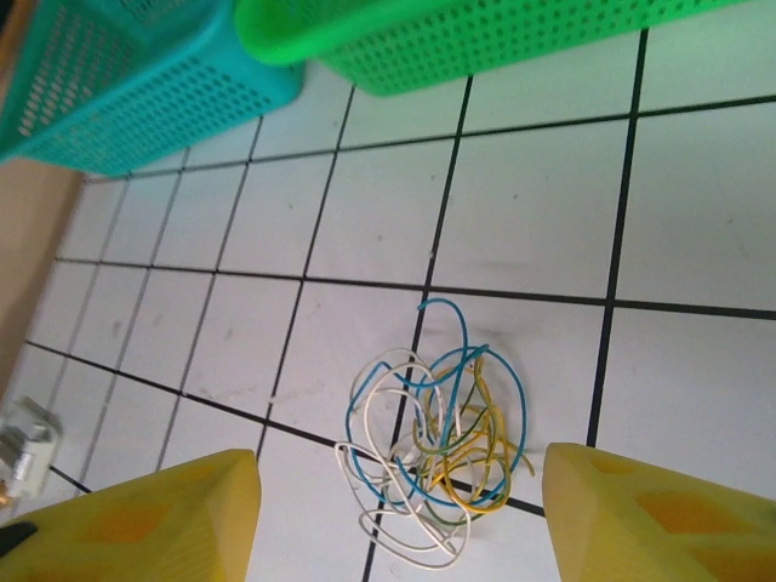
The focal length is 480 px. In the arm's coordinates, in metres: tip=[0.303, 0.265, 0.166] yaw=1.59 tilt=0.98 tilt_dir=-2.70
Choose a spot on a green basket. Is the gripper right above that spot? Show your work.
Green basket: pixel (392, 45)
Going straight down, the gripper lands at: (577, 484)
Offset right in the image: about -0.047 m
Offset up in the image: about 0.228 m
Image right, in the arm's axes = (cos(yaw), sin(yaw)) = (cos(1.59), sin(1.59)) = (-0.019, 1.000)
Image up, in the arm's axes = (-sin(yaw), cos(yaw)) = (-1.000, -0.019)
Move = offset right * image right + offset up * image up = -0.047 * (-0.019, 1.000) + 0.228 * (-1.000, -0.019) = (-0.227, -0.051) m
Goal = tip + move = (0.303, 0.265) + (-0.227, -0.051) = (0.076, 0.214) m
Length of the move = sqrt((-0.227)^2 + (-0.051)^2) = 0.233 m
Lined up (within 0.02 m)? 0.233 >= 0.02, so no
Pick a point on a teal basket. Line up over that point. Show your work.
Teal basket: pixel (125, 81)
Going straight down, the gripper lands at: (577, 484)
Offset right in the image: about -0.235 m
Offset up in the image: about 0.267 m
Image right, in the arm's axes = (cos(yaw), sin(yaw)) = (cos(1.59), sin(1.59)) = (-0.019, 1.000)
Image up, in the arm's axes = (-sin(yaw), cos(yaw)) = (-1.000, -0.019)
Move = offset right * image right + offset up * image up = -0.235 * (-0.019, 1.000) + 0.267 * (-1.000, -0.019) = (-0.263, -0.240) m
Goal = tip + move = (0.303, 0.265) + (-0.263, -0.240) = (0.040, 0.025) m
Length of the move = sqrt((-0.263)^2 + (-0.240)^2) = 0.356 m
Lined up before moving (within 0.02 m)? 0.356 >= 0.02, so no
